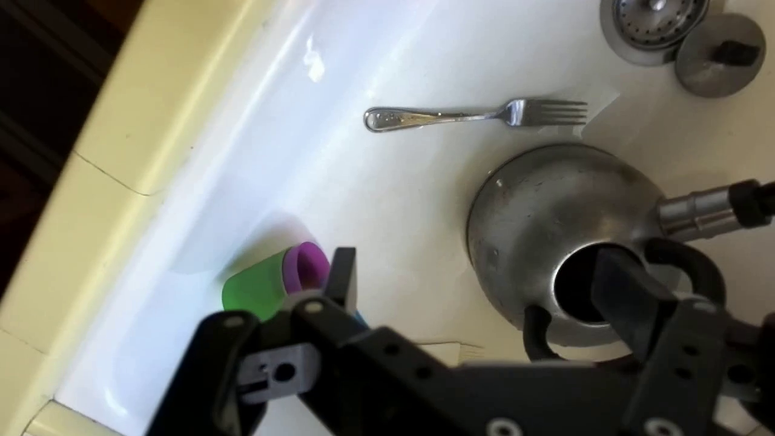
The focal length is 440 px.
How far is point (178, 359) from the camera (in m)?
0.463
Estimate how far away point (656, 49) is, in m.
0.421
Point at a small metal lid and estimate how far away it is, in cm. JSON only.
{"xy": [720, 58], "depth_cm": 39.7}
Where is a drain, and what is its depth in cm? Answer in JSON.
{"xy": [657, 19], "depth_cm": 41.4}
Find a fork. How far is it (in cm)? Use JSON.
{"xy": [436, 117], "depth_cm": 44.3}
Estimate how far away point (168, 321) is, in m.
0.474
